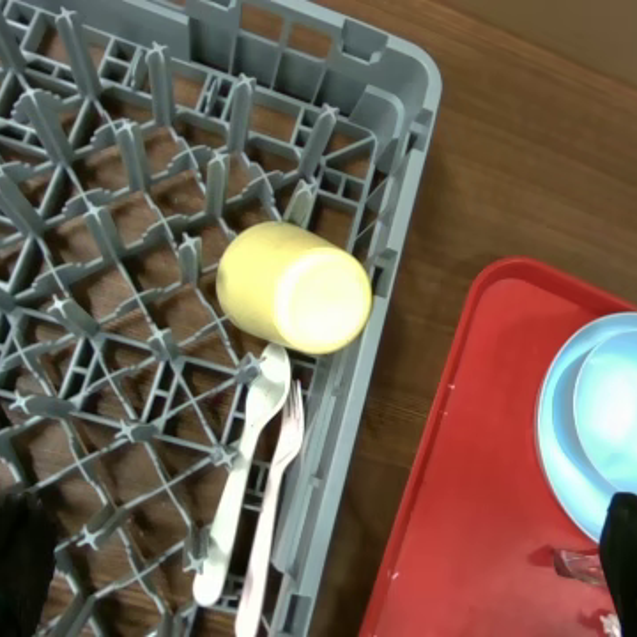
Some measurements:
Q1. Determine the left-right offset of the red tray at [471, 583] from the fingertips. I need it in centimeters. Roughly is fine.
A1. Right 10 centimetres.

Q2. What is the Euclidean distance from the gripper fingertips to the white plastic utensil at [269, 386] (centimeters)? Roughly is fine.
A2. 29 centimetres.

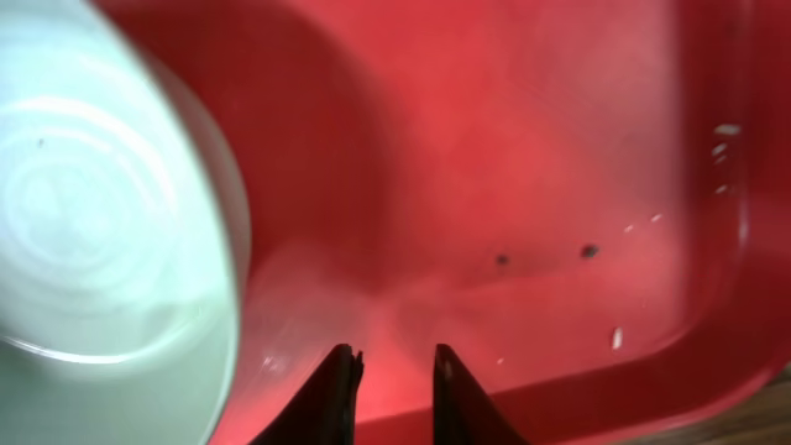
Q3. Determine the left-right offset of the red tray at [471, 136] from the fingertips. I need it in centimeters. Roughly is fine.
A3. Right 2 centimetres.

